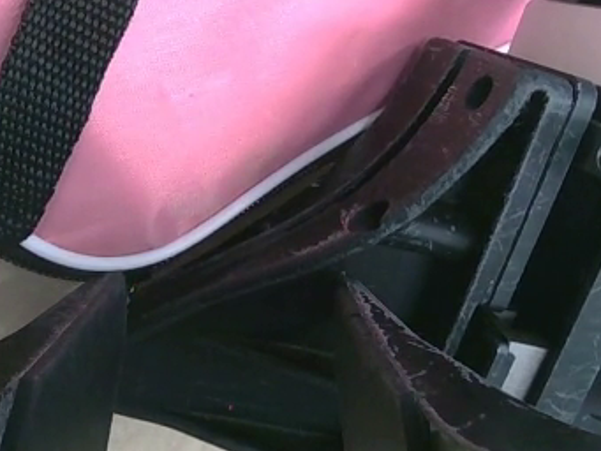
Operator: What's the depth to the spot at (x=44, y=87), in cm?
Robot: ~11.8 centimeters.
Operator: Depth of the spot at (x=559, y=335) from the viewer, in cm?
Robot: ~13.6 centimeters.
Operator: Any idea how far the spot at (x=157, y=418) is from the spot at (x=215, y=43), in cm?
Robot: ~8.2 centimeters.
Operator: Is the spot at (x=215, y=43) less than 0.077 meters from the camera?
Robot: No.
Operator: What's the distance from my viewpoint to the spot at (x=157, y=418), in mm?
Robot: ~153 millimeters.
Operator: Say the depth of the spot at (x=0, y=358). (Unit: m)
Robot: ~0.094 meters.
